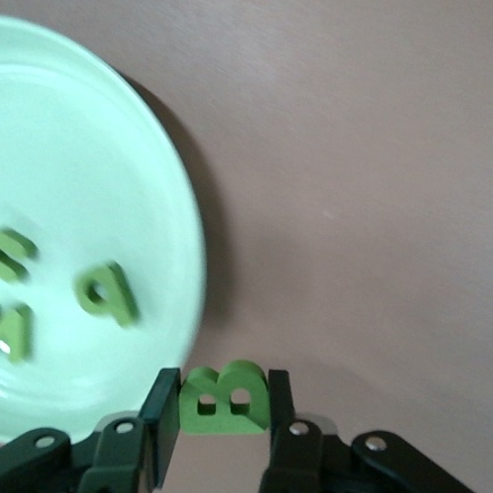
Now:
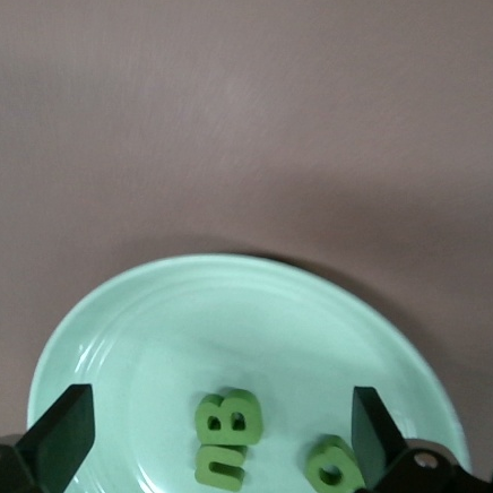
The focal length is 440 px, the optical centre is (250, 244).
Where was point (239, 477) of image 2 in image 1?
[17, 272]
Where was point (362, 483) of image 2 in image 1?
[122, 311]
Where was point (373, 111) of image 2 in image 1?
out of view
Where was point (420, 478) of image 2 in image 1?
on the gripper
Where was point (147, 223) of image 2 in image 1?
out of view
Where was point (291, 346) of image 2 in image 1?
[99, 161]
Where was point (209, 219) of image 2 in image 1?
[64, 12]
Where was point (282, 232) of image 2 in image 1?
[125, 47]
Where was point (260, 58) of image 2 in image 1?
out of view
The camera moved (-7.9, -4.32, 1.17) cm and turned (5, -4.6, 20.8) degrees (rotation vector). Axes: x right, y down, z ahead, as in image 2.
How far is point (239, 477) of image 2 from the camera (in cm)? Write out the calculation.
Match in image 1: (17, 272)
Lens distortion: small
Without the rotation = (17, 272) rotated by (-5, 4.6, -20.8) degrees = (87, 382)
Disparity in x = 87 - 239 = -152 px
Pixels from centre = 87 - 250 = -163 px
Depth = (focal length × move right - pixels from centre × move ahead) / disparity = (440 × (-7.9) - (-163) × 1.17) / (-152) = (-3476 - (-190.71)) / (-152) = -3285.29 / (-152) = 21.6 cm
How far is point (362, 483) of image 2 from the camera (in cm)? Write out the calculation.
Match in image 1: (122, 311)
Lens distortion: small
Without the rotation = (122, 311) rotated by (-5, 4.6, -20.8) degrees = (195, 384)
Disparity in x = 195 - 362 = -167 px
Pixels from centre = 195 - 250 = -55 px
Depth = (focal length × move right - pixels from centre × move ahead) / disparity = (440 × (-7.9) - (-55) × 1.17) / (-167) = (-3476 - (-64.35)) / (-167) = -3411.65 / (-167) = 20.4 cm
